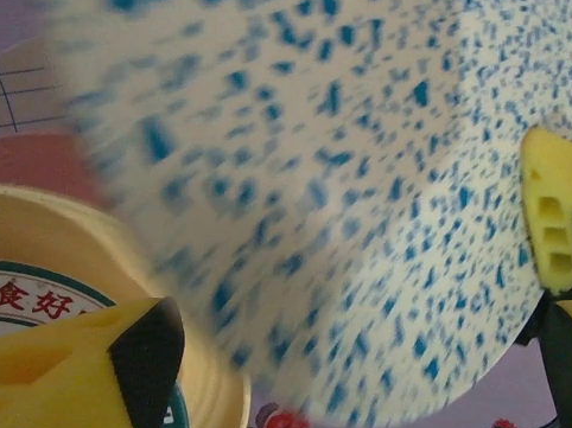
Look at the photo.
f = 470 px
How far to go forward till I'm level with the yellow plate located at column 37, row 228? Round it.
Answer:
7 centimeters.
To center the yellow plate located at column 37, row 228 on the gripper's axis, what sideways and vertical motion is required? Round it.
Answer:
13 centimeters to the left, 4 centimeters down.
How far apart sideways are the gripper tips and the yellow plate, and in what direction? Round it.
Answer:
13 centimeters to the left.
